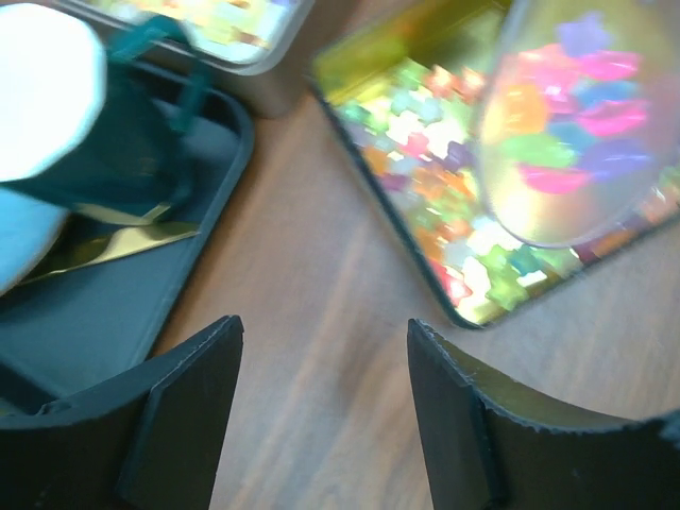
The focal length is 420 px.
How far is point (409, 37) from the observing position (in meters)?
0.25

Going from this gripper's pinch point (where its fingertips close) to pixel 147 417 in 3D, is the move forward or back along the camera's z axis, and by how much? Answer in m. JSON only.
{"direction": "back", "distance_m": 0.072}

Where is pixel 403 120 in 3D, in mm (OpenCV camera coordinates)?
(36, -87, 262)

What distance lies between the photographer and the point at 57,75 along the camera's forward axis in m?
0.18

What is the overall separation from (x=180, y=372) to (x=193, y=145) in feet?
0.77

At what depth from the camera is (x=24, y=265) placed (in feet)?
0.87

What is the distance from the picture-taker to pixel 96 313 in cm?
27.8

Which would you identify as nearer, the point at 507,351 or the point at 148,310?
the point at 507,351

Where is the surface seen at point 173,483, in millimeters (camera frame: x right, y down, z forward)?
(-37, 49, 88)

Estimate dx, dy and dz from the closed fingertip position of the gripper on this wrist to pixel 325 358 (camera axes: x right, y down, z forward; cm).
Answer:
(-0.5, 3.6, 10.3)

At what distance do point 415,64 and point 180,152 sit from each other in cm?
16.0

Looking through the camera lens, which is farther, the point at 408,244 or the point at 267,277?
the point at 267,277

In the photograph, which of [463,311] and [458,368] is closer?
[458,368]

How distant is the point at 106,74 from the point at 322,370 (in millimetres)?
188

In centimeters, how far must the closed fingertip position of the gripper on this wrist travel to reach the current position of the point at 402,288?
11.2

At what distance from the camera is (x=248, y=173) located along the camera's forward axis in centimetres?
28.1

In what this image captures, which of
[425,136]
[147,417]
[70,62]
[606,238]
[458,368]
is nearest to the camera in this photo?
[147,417]

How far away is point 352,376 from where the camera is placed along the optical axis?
0.25m

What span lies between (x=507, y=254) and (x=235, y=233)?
171 mm

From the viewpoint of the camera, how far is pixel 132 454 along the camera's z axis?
0.07 metres

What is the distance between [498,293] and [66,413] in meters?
0.21

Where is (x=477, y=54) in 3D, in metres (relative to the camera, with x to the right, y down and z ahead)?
(0.084, -0.131, 0.264)

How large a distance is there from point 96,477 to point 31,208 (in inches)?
11.87

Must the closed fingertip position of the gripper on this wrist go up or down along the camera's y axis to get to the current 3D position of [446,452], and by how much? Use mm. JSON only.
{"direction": "down", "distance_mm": 20}

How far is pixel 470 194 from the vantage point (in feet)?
0.81

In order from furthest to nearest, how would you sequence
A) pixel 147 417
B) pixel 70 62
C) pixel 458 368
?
pixel 70 62, pixel 458 368, pixel 147 417

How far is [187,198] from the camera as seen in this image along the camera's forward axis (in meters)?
0.28
